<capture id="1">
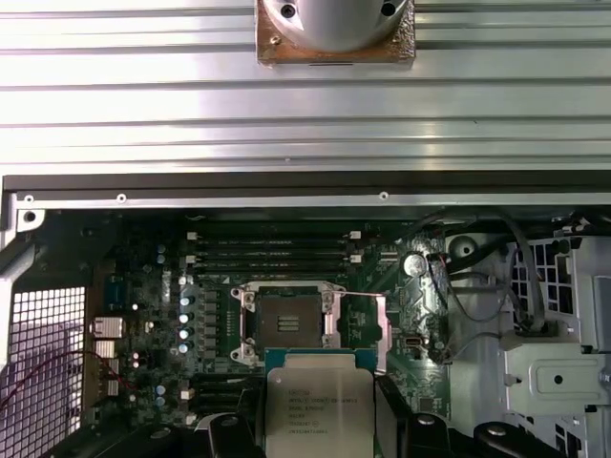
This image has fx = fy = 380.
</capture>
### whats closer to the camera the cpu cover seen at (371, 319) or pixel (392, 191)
pixel (392, 191)

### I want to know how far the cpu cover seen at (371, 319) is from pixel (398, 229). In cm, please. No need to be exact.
9 cm

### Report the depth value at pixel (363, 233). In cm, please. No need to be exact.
34 cm

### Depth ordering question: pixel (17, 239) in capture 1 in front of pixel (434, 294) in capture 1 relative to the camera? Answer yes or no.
yes

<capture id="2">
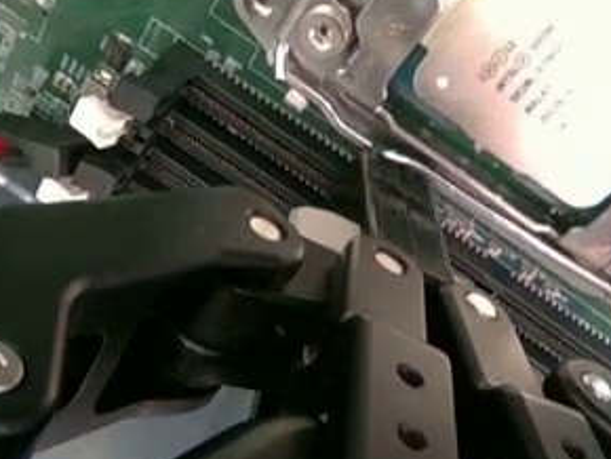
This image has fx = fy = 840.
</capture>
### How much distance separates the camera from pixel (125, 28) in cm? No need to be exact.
16 cm

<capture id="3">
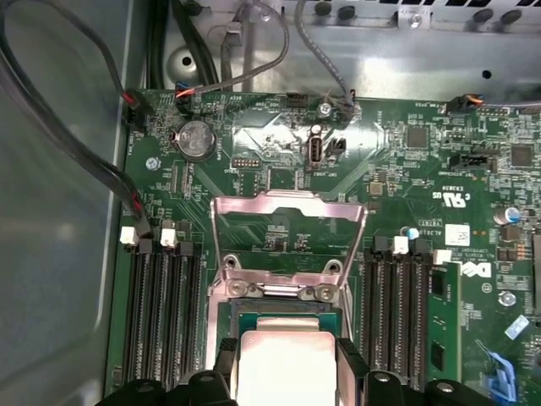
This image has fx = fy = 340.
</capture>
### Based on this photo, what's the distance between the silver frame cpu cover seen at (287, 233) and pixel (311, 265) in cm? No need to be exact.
2 cm

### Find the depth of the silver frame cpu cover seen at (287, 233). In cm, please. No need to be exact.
18 cm

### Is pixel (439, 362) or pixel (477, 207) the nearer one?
pixel (439, 362)

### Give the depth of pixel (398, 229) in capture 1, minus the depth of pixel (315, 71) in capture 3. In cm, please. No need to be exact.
14 cm

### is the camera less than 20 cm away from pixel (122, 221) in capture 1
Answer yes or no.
no

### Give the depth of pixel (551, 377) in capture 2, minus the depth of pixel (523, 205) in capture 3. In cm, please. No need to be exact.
-6 cm

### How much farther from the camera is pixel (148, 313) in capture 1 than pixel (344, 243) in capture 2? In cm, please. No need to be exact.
21 cm

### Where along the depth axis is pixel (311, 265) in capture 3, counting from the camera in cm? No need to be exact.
18 cm

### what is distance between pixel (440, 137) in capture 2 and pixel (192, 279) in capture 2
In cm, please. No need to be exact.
6 cm

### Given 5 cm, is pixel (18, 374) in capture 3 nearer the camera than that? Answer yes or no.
no

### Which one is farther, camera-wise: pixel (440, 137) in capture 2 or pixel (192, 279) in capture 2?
pixel (440, 137) in capture 2

